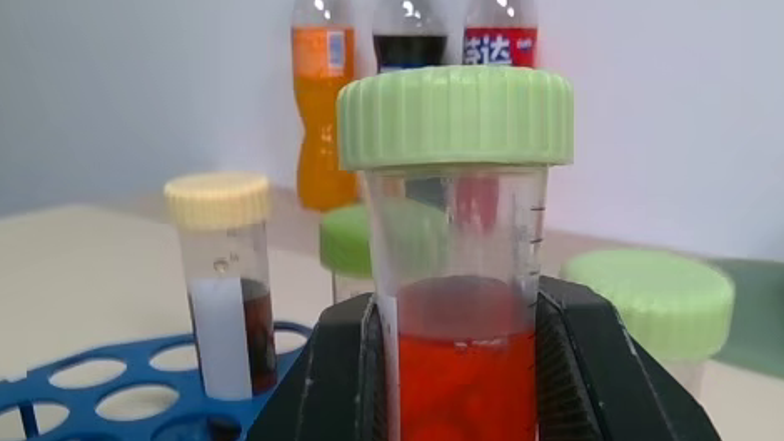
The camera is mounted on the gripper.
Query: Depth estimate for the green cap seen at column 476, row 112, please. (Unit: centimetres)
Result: 7.6
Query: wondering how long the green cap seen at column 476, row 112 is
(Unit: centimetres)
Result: 3.0
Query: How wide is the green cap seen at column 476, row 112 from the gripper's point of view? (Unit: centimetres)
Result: 1.1
